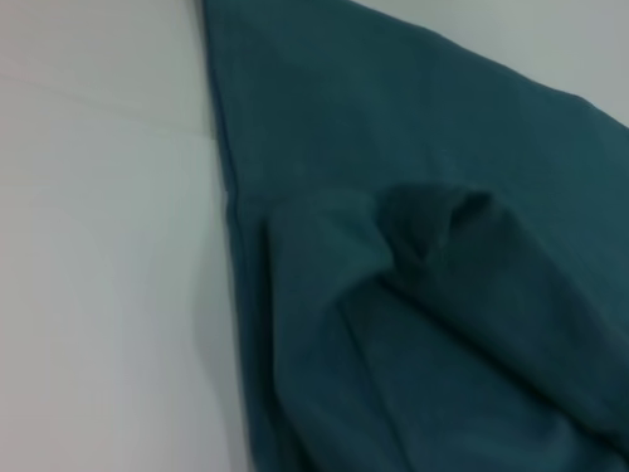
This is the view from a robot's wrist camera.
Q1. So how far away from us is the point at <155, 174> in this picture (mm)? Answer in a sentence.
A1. The z-distance from the camera to the point at <155, 174> is 295 millimetres.

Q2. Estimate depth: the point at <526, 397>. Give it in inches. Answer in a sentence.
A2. The z-distance from the camera to the point at <526, 397> is 12.4 inches.

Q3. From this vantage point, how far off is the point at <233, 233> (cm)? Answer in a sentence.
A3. The z-distance from the camera to the point at <233, 233> is 29.2 centimetres.

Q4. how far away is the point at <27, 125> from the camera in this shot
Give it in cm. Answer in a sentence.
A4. The z-distance from the camera to the point at <27, 125> is 27.7 centimetres.

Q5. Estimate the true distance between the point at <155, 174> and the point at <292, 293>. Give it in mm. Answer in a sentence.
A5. Measured in 3D, the distance from the point at <155, 174> to the point at <292, 293> is 72 millimetres.

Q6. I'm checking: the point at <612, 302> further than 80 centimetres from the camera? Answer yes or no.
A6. No.

